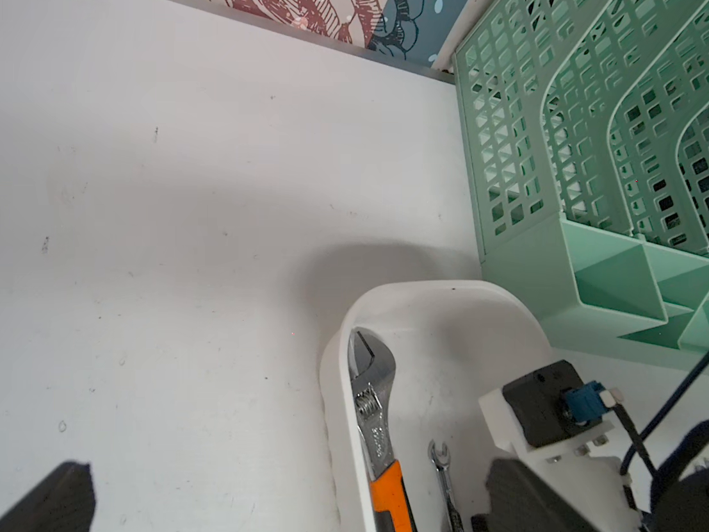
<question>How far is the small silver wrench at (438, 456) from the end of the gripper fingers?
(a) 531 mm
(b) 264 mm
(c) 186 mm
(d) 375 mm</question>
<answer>(b)</answer>
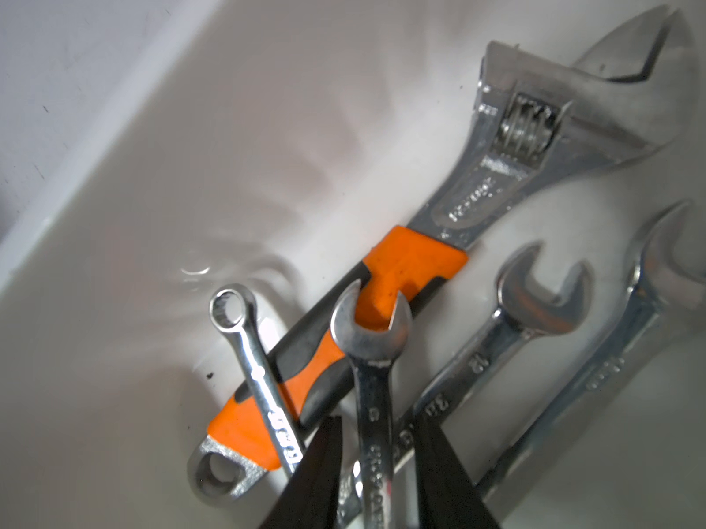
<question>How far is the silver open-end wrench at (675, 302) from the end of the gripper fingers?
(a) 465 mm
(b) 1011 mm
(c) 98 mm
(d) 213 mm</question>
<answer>(c)</answer>
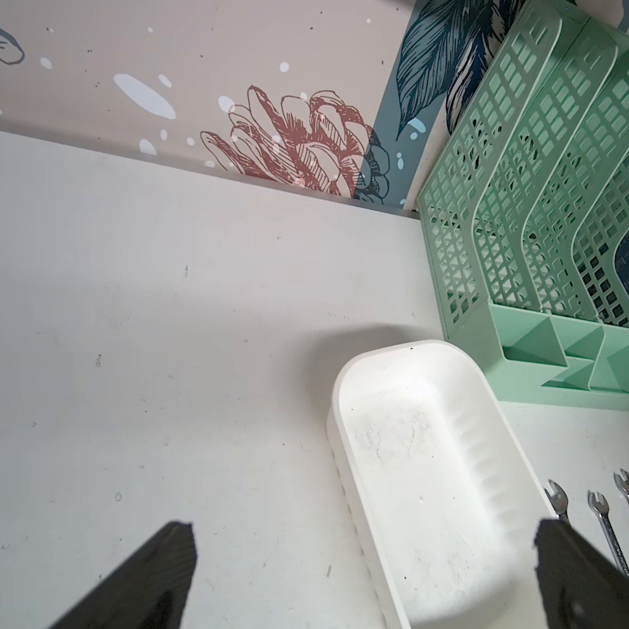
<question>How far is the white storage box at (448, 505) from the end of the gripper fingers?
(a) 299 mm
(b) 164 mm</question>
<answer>(a)</answer>
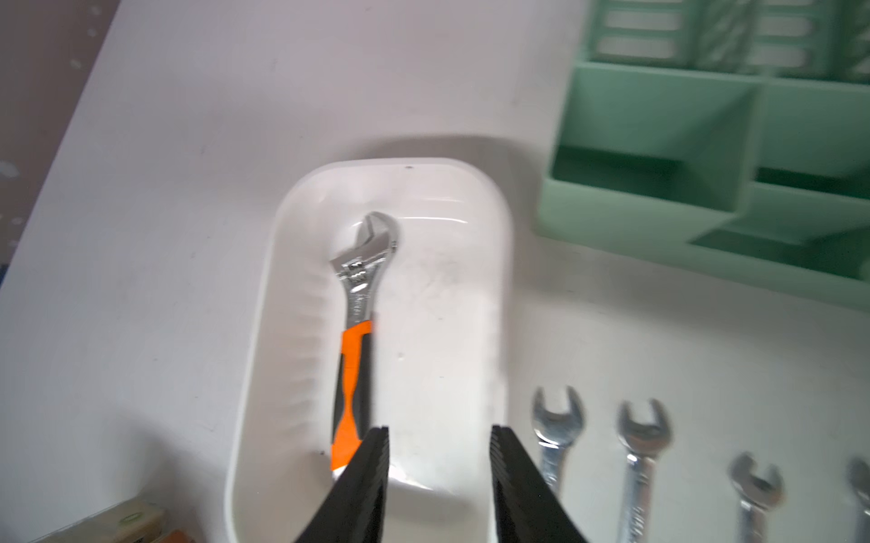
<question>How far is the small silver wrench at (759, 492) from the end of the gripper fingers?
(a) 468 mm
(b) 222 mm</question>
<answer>(b)</answer>
